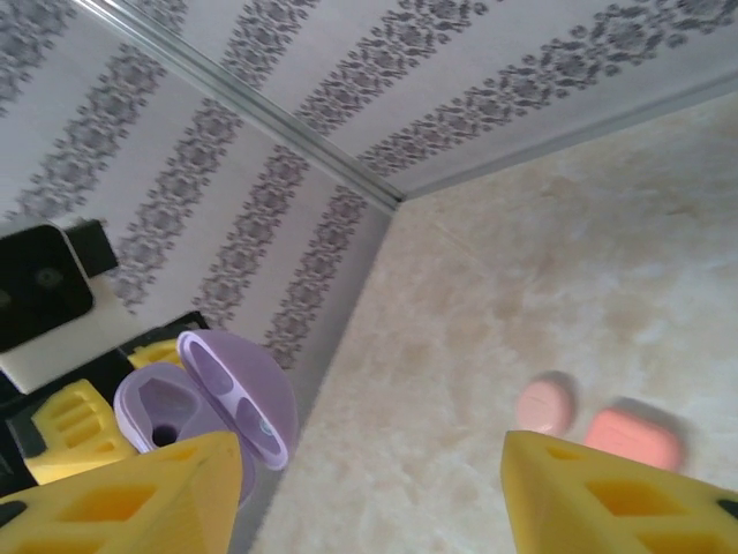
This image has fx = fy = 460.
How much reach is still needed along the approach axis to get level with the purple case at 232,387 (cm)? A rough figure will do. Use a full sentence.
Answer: The forward distance from the fingertips along the approach axis to the purple case at 232,387 is 3 cm.
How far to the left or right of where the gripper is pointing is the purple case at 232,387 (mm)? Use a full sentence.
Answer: The off-center distance of the purple case at 232,387 from the gripper centerline is 39 mm left.
